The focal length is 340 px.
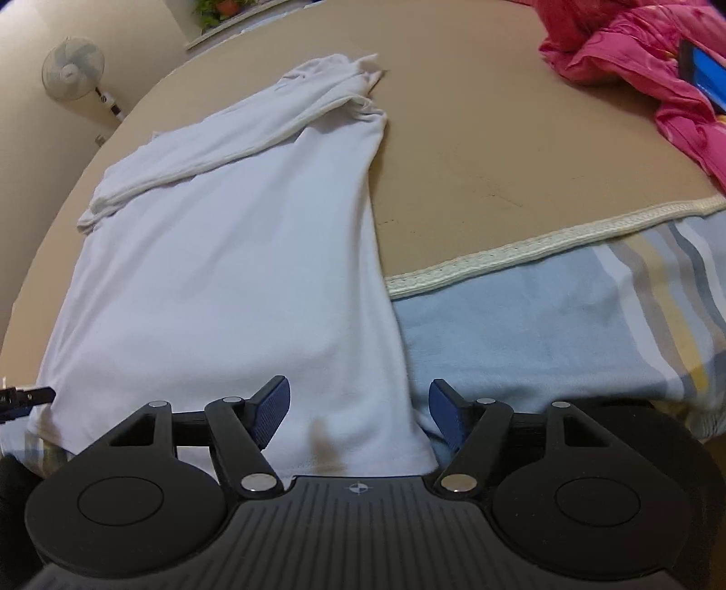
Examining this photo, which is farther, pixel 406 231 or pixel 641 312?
pixel 406 231

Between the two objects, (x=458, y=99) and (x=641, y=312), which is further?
(x=458, y=99)

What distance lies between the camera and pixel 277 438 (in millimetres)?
187

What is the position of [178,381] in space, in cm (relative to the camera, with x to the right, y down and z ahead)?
(-13.6, 5.6, 22.4)

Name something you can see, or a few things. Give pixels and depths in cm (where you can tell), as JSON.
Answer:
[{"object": "pink quilt", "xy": [635, 77]}, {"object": "standing fan", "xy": [73, 68]}, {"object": "striped blue sheet", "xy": [567, 327], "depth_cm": 17.6}]

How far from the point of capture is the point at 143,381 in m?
0.235

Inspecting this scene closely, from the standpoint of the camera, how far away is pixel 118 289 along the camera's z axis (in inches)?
12.09

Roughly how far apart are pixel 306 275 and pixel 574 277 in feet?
0.595

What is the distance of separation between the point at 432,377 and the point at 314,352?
7.3 centimetres

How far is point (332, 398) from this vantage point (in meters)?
0.191

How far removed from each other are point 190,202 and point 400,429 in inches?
12.75

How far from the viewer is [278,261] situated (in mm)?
250

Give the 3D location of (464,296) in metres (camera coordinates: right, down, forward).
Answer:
(0.065, -0.006, 0.209)

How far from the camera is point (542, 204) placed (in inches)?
8.82

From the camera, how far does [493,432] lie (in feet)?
0.249

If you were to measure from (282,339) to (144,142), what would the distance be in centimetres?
70.4

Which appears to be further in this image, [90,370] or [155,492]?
[90,370]

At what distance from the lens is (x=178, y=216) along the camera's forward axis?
0.330 metres
